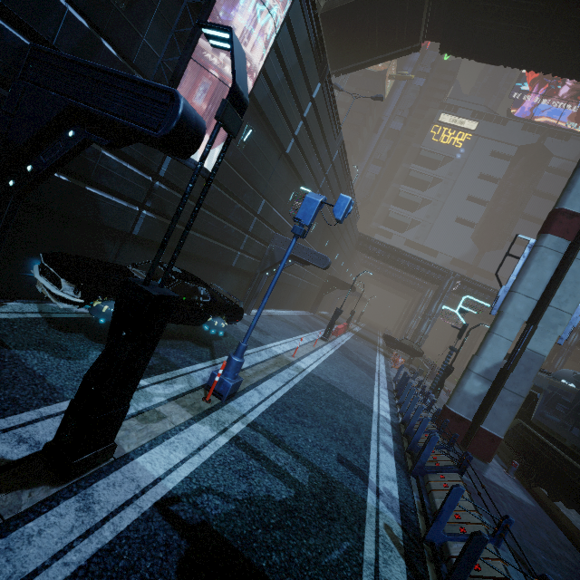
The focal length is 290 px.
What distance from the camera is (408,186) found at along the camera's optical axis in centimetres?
7750

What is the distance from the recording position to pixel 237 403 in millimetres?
6996

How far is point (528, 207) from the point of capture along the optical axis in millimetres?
68500

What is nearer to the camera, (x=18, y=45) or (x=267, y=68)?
(x=18, y=45)

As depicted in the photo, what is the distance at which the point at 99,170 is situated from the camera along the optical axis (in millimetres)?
6832

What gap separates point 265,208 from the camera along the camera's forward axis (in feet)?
47.1

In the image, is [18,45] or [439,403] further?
[439,403]

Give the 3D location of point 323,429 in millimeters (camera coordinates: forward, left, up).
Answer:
(7781, -888, -3733)

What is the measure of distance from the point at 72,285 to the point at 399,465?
892cm

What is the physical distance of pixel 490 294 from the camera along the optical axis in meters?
34.8

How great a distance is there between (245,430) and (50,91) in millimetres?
6937

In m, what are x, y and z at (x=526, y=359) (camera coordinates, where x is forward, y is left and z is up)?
(11.23, -9.15, -2.69)

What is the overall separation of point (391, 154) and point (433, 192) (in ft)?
49.8

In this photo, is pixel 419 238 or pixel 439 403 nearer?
pixel 439 403

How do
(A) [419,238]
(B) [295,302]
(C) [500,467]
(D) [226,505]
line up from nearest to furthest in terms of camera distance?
(D) [226,505]
(C) [500,467]
(B) [295,302]
(A) [419,238]

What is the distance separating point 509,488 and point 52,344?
566 inches

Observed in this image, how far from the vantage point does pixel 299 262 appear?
16109mm

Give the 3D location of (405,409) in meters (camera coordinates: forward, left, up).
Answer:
(12.16, -4.85, -5.00)

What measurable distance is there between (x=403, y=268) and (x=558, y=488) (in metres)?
30.9

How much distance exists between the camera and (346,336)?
28266 mm

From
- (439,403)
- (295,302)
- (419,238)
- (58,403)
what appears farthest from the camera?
(419,238)

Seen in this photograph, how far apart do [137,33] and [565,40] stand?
20697mm

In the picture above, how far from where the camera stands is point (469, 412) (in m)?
11.6
